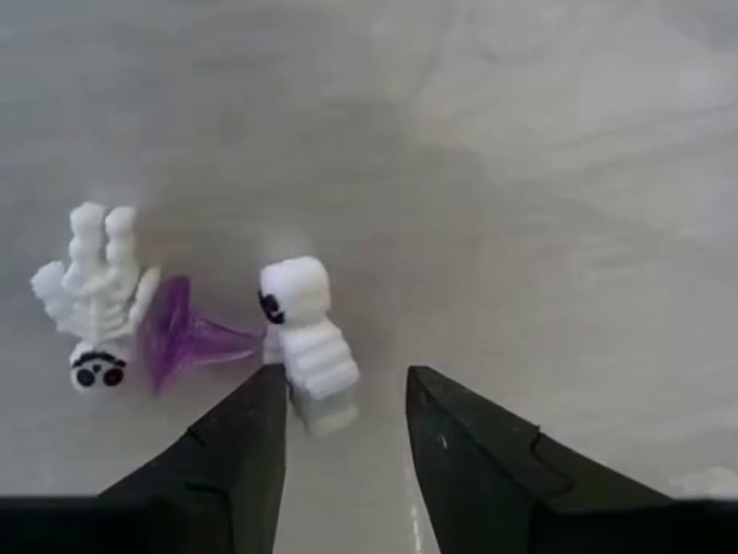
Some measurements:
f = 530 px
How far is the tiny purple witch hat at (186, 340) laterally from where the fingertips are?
3.2 cm to the left, approximately.

